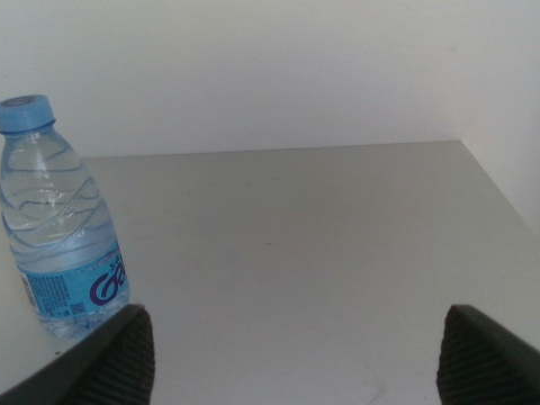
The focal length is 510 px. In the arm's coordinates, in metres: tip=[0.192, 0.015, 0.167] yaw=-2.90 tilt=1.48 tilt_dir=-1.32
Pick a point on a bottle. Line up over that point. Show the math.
Bottle: at (54, 209)
Going straight down, the gripper lands: below the picture
Gap right in the picture ≈ -0.139 m
Gap up in the picture ≈ 0.179 m
Picture right, in the arm's axes = (cos(yaw), sin(yaw)) = (cos(-2.90), sin(-2.90)) = (-0.971, -0.239)
Picture up, in the arm's axes = (-sin(yaw), cos(yaw)) = (0.239, -0.971)
Move = gap right × picture right + gap up × picture up = -0.139 × (-0.971, -0.239) + 0.179 × (0.239, -0.971) = (0.178, -0.141) m
New position = tip + move = (0.192, 0.015) + (0.178, -0.141) = (0.370, -0.126) m
Distance to move = √(0.178² + (-0.141)²) = 0.227 m
Lined up to begin with (within 0.02 m)? 0.227 ≥ 0.02, so no
